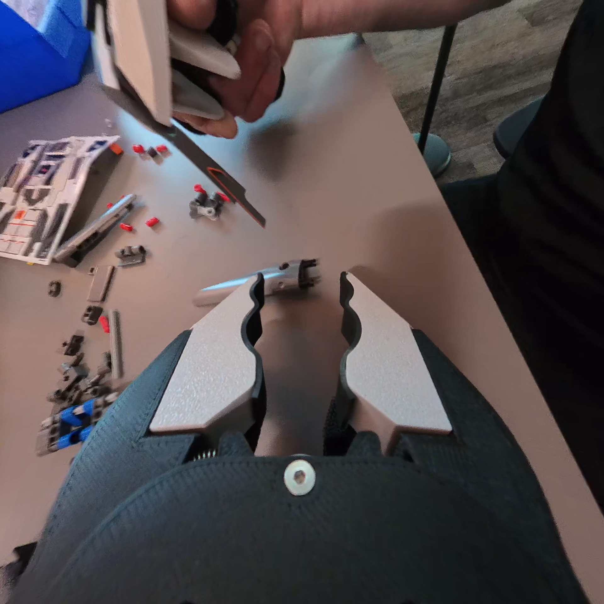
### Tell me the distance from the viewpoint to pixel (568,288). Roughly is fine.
Depth: 22 cm.

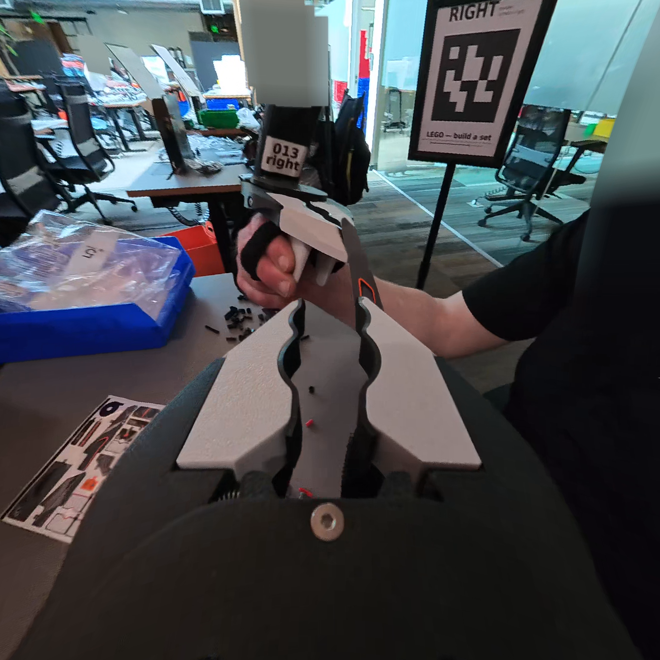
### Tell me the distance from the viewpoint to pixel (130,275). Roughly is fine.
Depth: 46 cm.

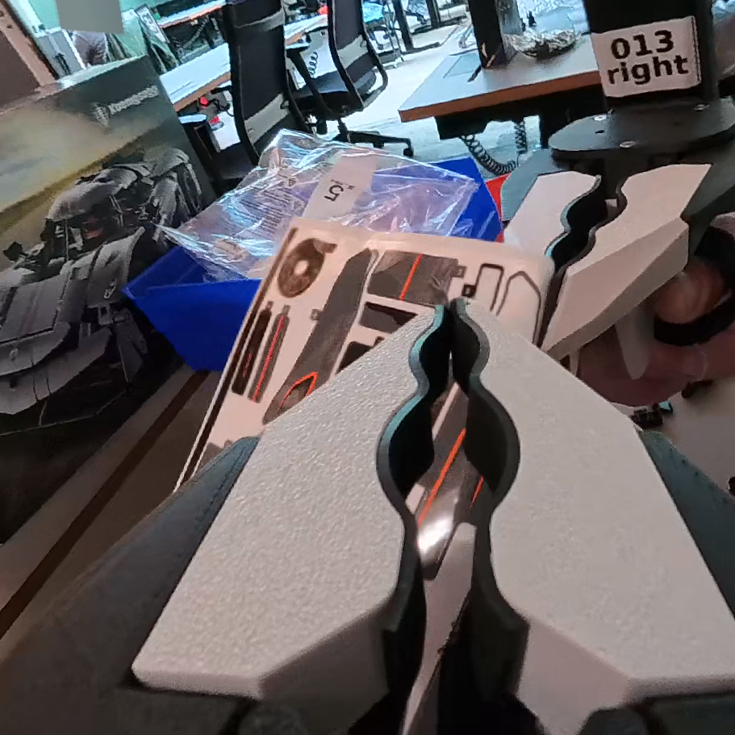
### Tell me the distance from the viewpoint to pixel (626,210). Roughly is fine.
Depth: 20 cm.

